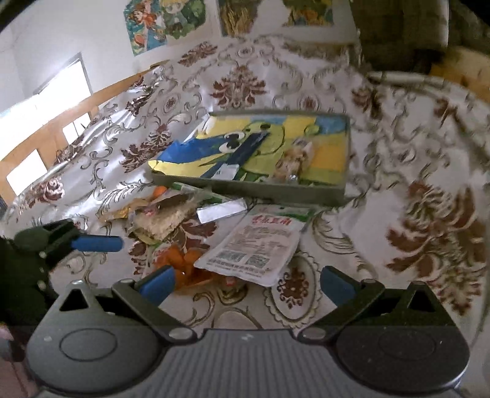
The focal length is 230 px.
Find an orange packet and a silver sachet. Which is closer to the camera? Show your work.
Orange packet: pixel (181, 260), depth ≈ 26.0 cm
Silver sachet: pixel (220, 211), depth ≈ 32.8 cm
Comparison: 26.0 < 32.8
Closer to the camera: orange packet
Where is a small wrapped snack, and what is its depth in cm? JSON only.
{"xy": [291, 162], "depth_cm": 33.9}
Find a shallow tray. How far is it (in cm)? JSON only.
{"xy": [245, 186], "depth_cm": 33.5}
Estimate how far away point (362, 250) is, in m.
0.227
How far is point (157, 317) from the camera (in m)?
0.061
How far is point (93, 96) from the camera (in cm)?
62.7
